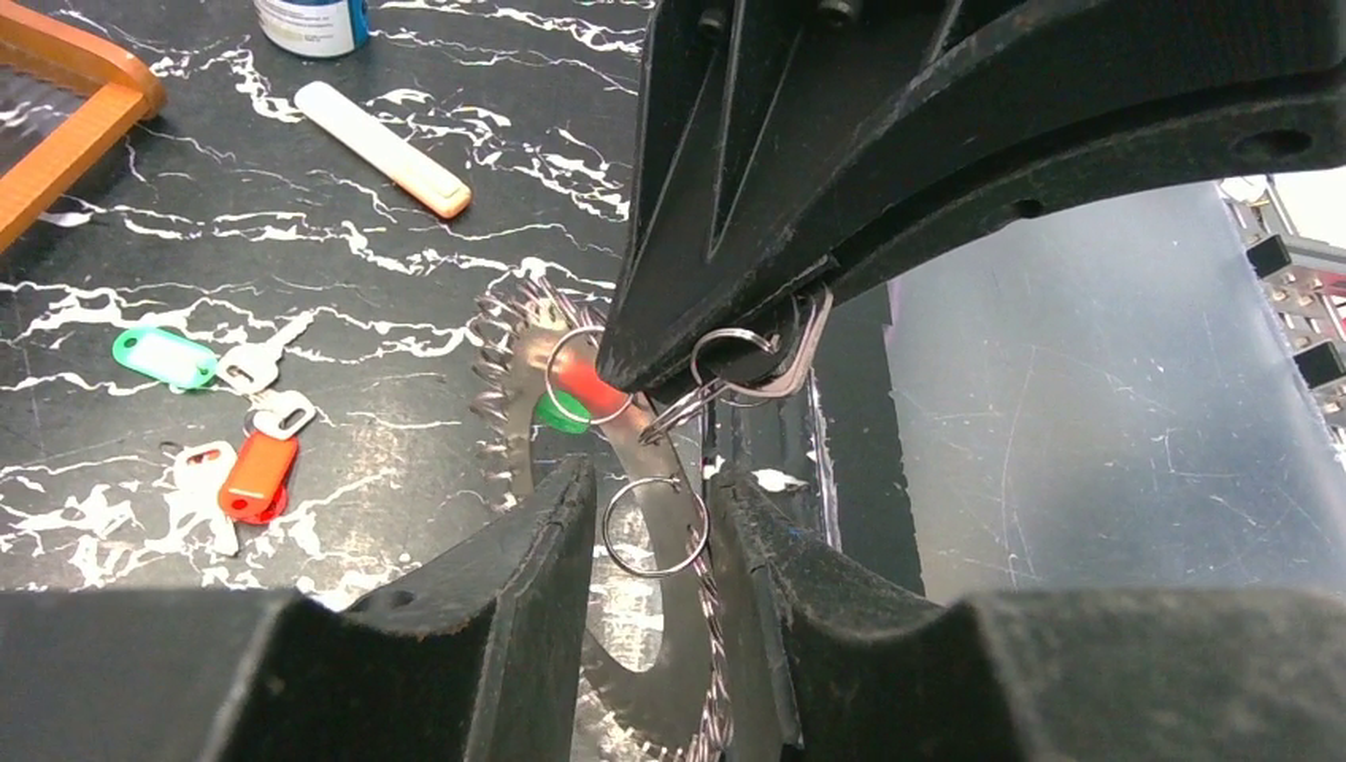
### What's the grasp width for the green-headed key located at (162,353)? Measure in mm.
24 millimeters

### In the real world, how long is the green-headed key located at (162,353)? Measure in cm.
5.1 centimeters

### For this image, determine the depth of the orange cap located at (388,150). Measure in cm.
39.7 centimeters

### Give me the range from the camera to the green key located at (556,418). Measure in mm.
366 millimeters

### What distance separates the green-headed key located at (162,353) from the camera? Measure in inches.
12.7 inches

